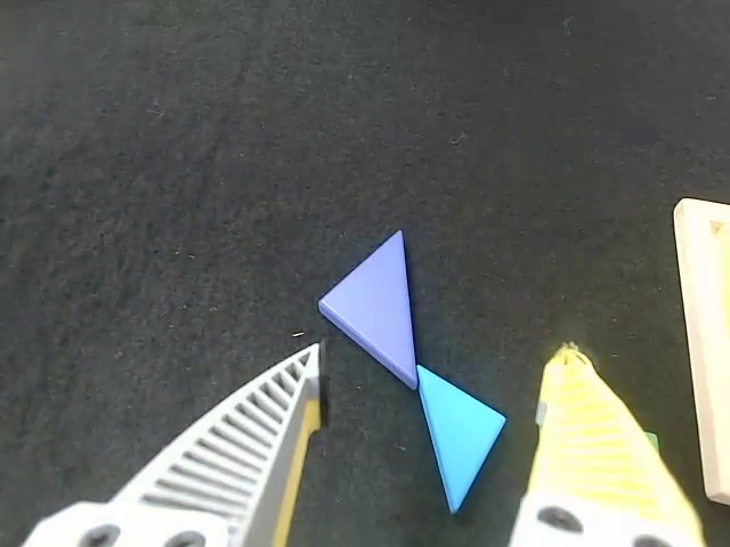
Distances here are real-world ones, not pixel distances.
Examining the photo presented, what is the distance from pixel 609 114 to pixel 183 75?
0.218m

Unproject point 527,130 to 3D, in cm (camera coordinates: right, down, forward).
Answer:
(8.4, -6.6, 25.0)

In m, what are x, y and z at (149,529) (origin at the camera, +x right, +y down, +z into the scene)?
(-0.028, 0.036, 0.072)

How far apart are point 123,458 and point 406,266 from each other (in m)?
0.125

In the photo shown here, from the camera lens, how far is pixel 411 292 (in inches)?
8.14

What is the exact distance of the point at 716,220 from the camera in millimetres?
205

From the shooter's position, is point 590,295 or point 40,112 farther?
point 40,112

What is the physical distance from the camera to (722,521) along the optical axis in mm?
159

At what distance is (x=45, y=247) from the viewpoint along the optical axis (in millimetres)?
221

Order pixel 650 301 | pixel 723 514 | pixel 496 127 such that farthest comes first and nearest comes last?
pixel 496 127
pixel 650 301
pixel 723 514

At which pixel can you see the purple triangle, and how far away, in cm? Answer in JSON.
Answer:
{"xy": [382, 310], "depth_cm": 19.5}

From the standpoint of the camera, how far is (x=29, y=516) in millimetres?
168

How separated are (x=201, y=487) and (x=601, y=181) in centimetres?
21.3

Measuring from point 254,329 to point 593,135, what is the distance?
0.181 m

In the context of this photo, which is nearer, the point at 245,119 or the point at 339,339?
the point at 339,339

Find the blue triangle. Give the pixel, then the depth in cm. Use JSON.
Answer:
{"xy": [459, 432], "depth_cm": 17.2}

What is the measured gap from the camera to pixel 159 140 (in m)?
0.251

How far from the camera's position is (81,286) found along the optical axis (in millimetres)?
211

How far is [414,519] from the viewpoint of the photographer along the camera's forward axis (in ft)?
0.541
